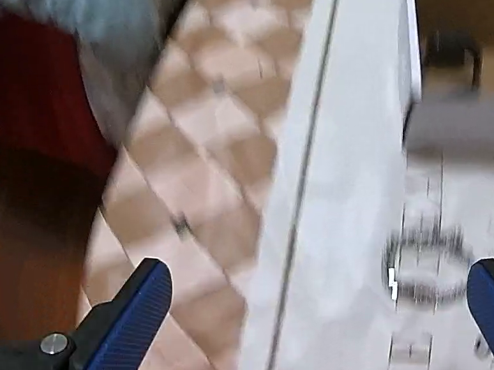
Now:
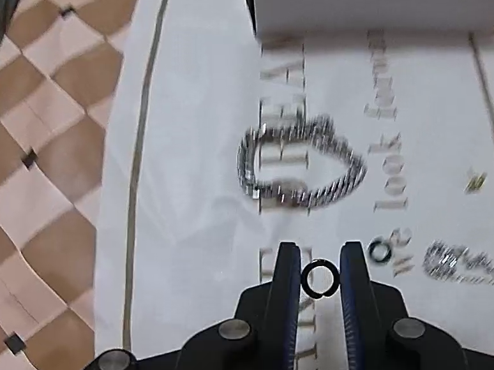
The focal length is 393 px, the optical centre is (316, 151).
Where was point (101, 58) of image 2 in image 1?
[257, 144]
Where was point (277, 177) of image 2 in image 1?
[413, 275]
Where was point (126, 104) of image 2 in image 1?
[282, 193]
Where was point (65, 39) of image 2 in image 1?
[220, 118]
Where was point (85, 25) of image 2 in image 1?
[238, 107]
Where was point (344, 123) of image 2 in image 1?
[471, 233]
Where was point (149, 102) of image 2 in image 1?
[304, 195]
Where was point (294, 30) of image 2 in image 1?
[436, 144]
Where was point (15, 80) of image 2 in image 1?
[165, 144]
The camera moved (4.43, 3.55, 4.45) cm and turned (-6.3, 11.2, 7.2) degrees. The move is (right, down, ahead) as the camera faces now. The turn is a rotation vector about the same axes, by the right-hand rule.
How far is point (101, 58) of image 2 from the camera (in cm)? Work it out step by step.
In image 1: (257, 144)
Lens distortion: too large to triangulate
Estimated depth ≈ 23.8 cm
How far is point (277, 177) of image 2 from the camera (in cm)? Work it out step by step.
In image 1: (413, 275)
Lens distortion: too large to triangulate
Estimated depth ≈ 21.8 cm
